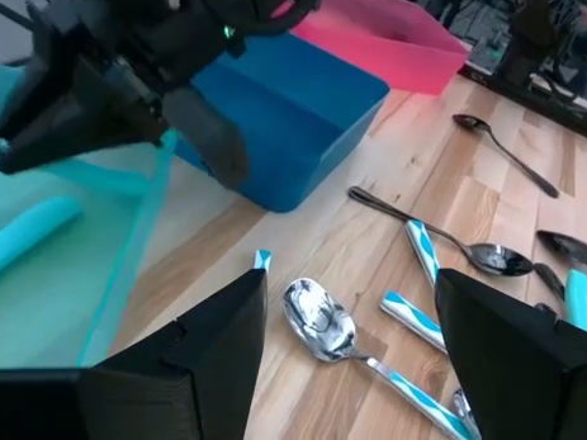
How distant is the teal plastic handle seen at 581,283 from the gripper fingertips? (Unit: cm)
32.8 cm
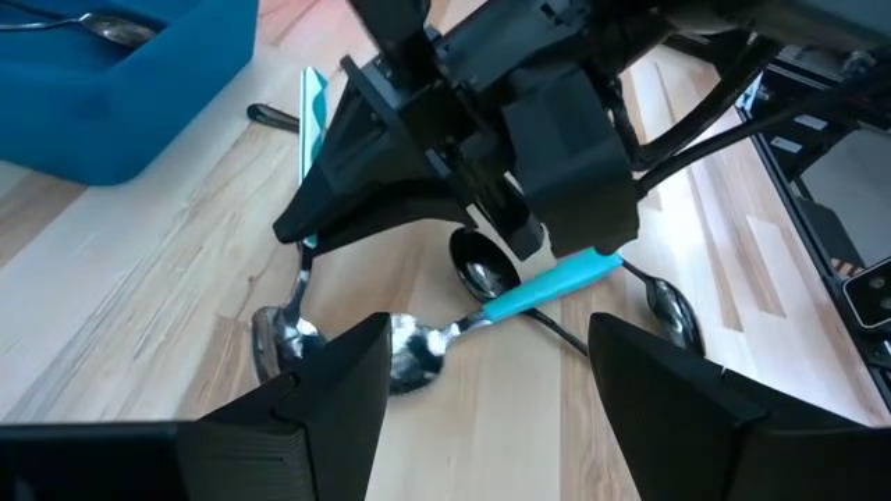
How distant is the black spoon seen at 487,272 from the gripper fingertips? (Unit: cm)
13.9 cm
